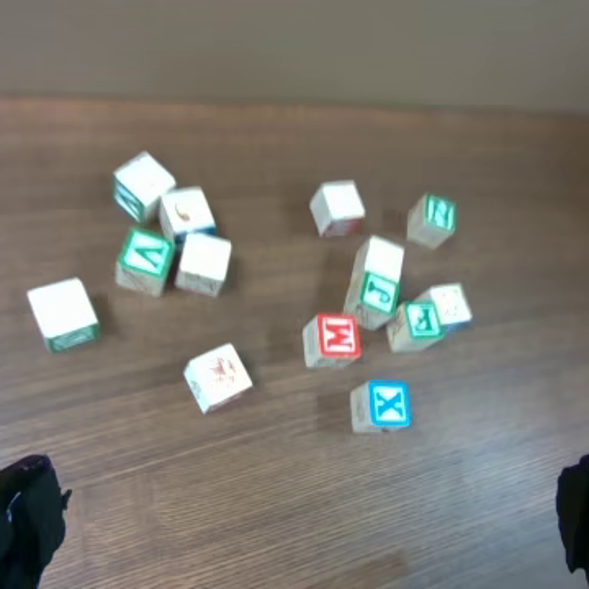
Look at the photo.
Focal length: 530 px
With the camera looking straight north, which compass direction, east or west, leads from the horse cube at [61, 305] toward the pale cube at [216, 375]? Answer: east
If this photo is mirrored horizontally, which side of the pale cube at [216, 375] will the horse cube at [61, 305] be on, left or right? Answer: right
